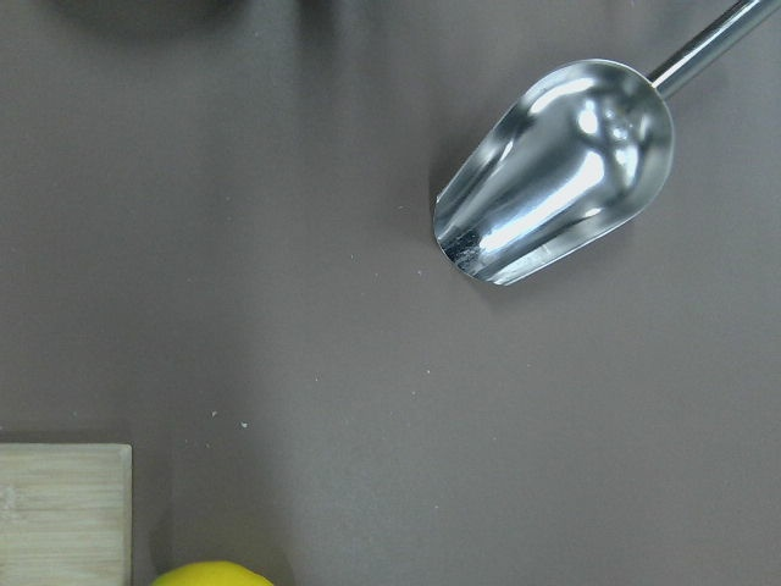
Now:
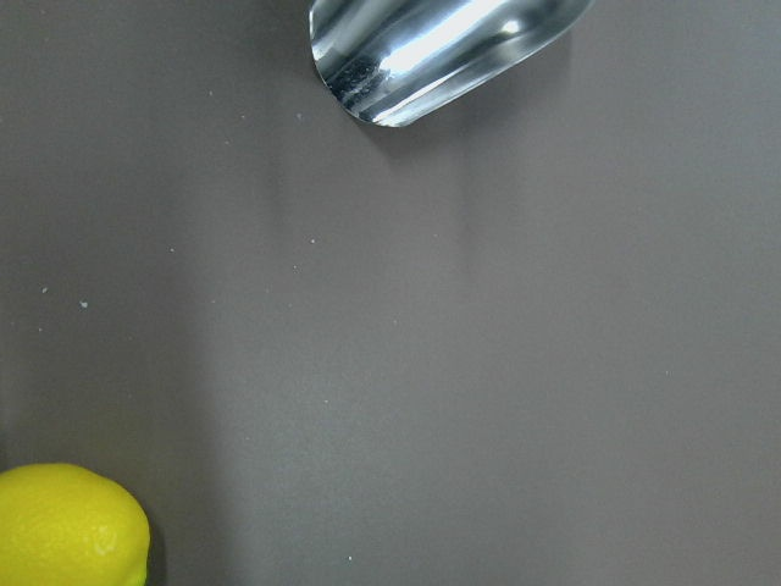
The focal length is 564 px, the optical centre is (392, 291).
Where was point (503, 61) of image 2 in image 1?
[585, 236]
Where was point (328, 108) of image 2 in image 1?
[443, 266]
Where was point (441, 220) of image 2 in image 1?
[530, 353]
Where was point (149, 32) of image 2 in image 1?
[308, 211]
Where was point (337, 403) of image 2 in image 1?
[444, 507]
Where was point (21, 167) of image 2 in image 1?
[203, 315]
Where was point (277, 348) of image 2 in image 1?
[396, 460]
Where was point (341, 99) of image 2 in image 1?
[454, 260]
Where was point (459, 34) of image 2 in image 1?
[550, 216]
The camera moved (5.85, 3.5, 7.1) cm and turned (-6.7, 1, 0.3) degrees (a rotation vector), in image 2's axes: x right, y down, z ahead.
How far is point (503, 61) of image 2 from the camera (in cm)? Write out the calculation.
Match in image 1: (585, 236)
Lens distortion: small
Without the rotation = (585, 236) rotated by (6.7, -1, -0.3) degrees = (577, 168)
Parallax in y = 168 - 61 = 107 px
Pixels from centre = 168 - 291 = -123 px
Depth = (focal length · move down - pixels from centre · move ahead) / parallax = (564 · 3.5 - (-123) · 7.1) / 107 = (1974 - (-873.3)) / 107 = 2847.3 / 107 = 26.6 cm
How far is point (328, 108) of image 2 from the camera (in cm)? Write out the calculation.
Match in image 1: (443, 266)
Lens distortion: small
Without the rotation = (443, 266) rotated by (6.7, -1, -0.3) degrees = (433, 199)
Parallax in x = 433 - 328 = 105 px
Pixels from centre = 433 - 392 = 41 px
Depth = (focal length · move right - pixels from centre · move ahead) / parallax = (564 · 5.85 - 41 · 7.1) / 105 = (3299.4 - 291.1) / 105 = 3008.3 / 105 = 28.7 cm
